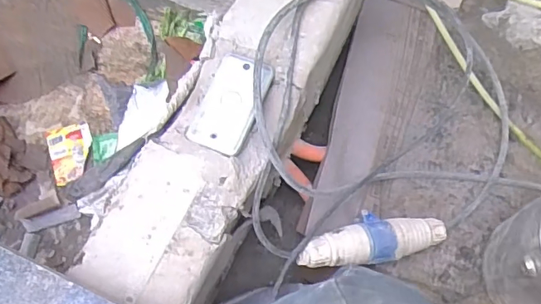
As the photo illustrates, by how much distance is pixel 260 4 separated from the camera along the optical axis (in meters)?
0.569

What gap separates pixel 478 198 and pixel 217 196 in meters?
0.398

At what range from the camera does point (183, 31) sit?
79.5cm

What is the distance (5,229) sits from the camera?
699 millimetres

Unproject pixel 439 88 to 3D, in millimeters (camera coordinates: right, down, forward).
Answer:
(255, -96, 756)

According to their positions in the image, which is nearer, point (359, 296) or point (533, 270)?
point (359, 296)

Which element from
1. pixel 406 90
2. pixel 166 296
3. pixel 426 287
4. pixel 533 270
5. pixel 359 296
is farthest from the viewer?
pixel 406 90

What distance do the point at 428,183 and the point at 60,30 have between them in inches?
24.22

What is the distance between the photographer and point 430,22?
2.522 ft

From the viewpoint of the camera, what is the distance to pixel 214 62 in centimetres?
54.4

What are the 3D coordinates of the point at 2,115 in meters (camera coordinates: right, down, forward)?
(-0.403, -0.054, 0.756)

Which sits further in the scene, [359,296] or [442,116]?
[442,116]

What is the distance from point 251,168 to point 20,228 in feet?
1.277

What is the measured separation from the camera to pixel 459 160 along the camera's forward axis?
2.352 feet

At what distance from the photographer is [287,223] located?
682 mm

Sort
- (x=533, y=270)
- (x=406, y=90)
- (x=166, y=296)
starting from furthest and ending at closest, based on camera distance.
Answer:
(x=406, y=90)
(x=533, y=270)
(x=166, y=296)

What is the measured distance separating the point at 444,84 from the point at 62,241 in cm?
59.9

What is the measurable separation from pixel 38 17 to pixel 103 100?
0.649ft

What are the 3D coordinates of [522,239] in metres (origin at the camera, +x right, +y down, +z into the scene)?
(0.277, 0.096, 0.552)

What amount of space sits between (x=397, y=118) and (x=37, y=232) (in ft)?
1.725

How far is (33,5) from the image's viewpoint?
2.731 ft

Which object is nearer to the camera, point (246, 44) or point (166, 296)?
point (166, 296)

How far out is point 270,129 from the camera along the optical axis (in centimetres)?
53.0
